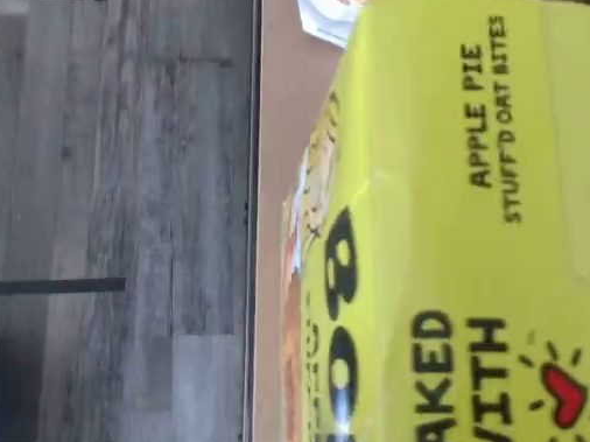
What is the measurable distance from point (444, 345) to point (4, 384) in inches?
36.88

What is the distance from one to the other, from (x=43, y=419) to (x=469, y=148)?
0.921 meters

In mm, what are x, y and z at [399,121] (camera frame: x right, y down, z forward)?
(18, -18, 124)

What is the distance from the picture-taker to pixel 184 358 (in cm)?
95.8

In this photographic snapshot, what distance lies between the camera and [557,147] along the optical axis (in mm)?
126

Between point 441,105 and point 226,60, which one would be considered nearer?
point 441,105

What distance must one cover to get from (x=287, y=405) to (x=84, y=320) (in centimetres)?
78.5

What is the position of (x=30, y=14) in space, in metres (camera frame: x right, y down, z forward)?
(-0.406, -0.317, 1.079)

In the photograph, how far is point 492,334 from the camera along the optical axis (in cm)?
11.6

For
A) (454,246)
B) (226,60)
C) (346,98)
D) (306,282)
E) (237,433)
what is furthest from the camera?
(226,60)

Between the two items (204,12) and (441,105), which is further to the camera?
(204,12)

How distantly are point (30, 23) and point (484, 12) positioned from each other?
1.073 m

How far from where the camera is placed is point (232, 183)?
102.9 centimetres

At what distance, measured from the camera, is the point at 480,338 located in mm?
115

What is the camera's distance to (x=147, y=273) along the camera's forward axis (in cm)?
98.5

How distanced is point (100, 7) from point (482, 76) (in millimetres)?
1063

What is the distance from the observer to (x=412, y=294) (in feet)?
0.383

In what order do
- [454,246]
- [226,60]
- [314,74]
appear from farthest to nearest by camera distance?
[226,60]
[314,74]
[454,246]

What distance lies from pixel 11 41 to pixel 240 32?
0.348 metres

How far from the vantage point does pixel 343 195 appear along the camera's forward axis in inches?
5.54

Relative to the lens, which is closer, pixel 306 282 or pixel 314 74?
pixel 306 282

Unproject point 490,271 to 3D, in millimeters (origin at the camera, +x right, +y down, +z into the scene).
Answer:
(33, 8, 118)

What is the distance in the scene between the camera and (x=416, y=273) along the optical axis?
0.386ft
